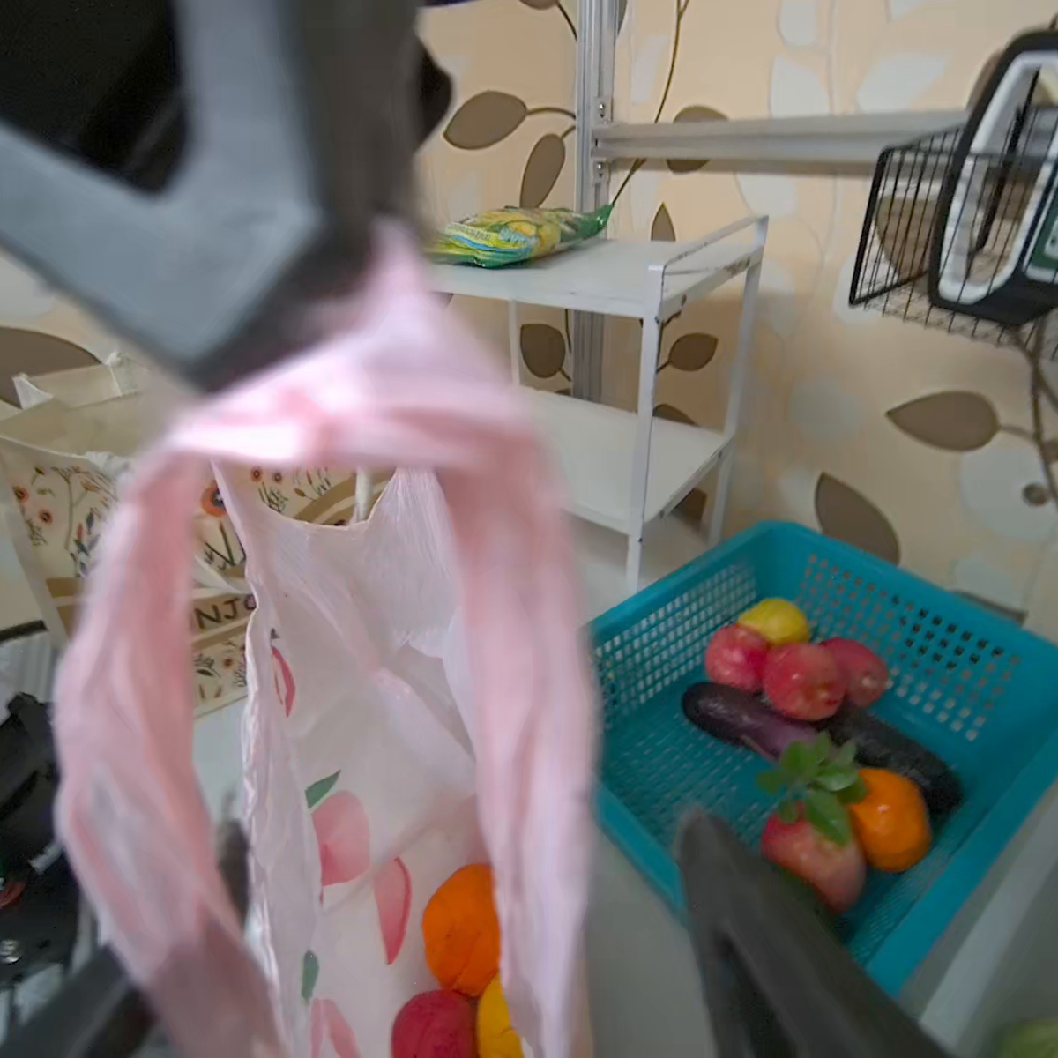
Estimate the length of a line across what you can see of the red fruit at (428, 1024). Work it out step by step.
Real size ≈ 4.6 cm
Edges: (393, 1024), (474, 1024)
Apparent size = 474 − 393 = 81 px
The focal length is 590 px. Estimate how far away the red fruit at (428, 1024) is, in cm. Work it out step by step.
Distance from the camera = focal length × real size ÷ apparent size = 590 × 4.6 ÷ 81 = 33.5 cm
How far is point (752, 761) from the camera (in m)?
0.491
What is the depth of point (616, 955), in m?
0.387
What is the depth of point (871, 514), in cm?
59.1
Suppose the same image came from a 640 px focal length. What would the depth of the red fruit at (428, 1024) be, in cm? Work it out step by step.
Distance from the camera = focal length × real size ÷ apparent size = 640 × 4.6 ÷ 81 = 36.3 cm
